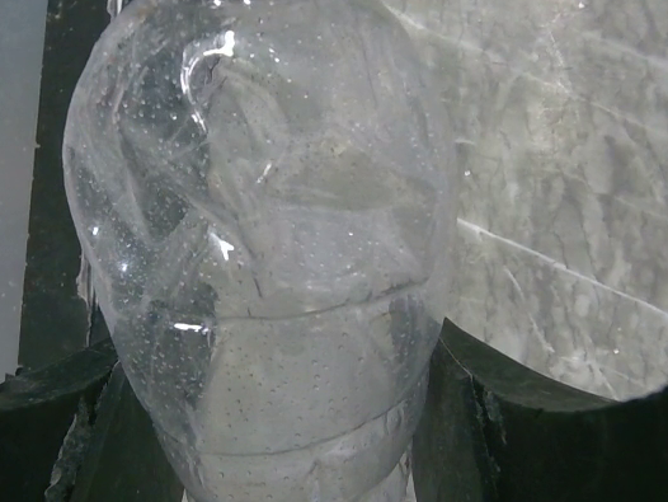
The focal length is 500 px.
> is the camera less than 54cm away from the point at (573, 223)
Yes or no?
yes
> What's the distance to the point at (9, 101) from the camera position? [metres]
~0.315m
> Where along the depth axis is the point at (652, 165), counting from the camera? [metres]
~0.234m
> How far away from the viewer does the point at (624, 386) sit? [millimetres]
~237mm
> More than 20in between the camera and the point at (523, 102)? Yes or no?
no
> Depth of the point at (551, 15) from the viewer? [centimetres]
~24.4cm
